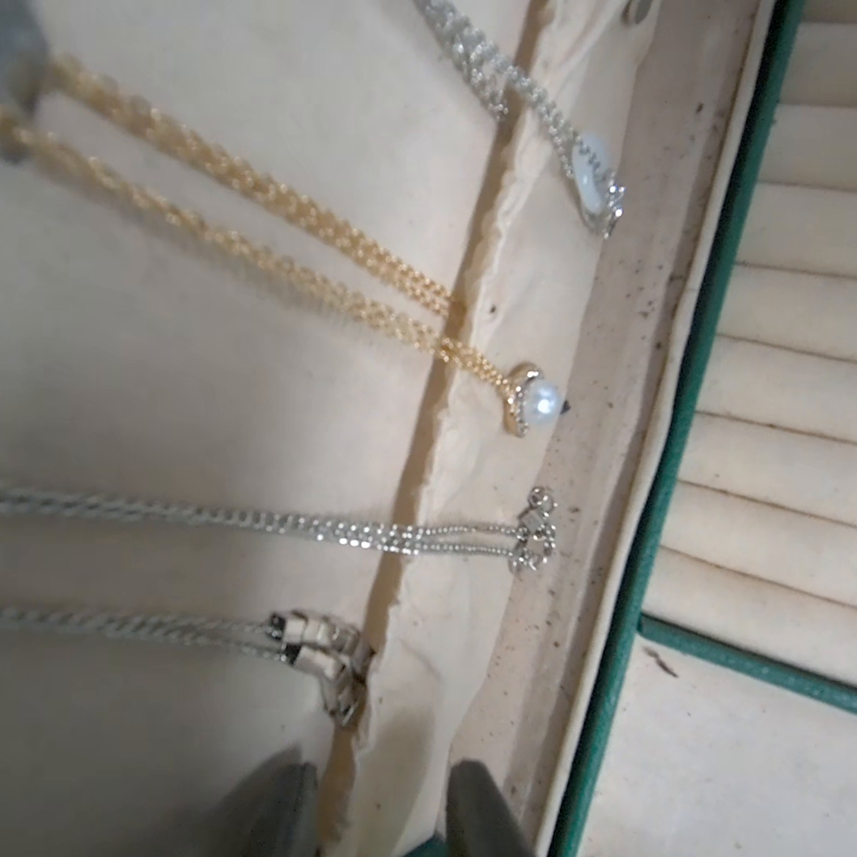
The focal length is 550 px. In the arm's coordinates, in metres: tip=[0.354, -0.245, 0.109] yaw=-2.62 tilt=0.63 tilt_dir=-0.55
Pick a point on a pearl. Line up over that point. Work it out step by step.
Pearl: at (545, 399)
Spot straight below the gripper: (437, 707)
Gap right in the picture: about 0.028 m
Gap up in the picture: about 0.071 m
Picture right, in the arm's axes = (cos(yaw), sin(yaw)) = (cos(-2.62), sin(-2.62)) = (-0.867, -0.498)
Picture up, in the arm's axes = (-sin(yaw), cos(yaw)) = (0.498, -0.867)
Move = gap right * picture right + gap up * picture up = 0.028 * (-0.867, -0.498) + 0.071 * (0.498, -0.867) = (0.011, -0.076) m
Goal = tip + move = (0.354, -0.245) + (0.011, -0.076) = (0.365, -0.321) m
Length of the move = sqrt(0.011^2 + (-0.076)^2) = 0.077 m
Lined up before the move (within 0.02 m)? 0.077 >= 0.02, so no
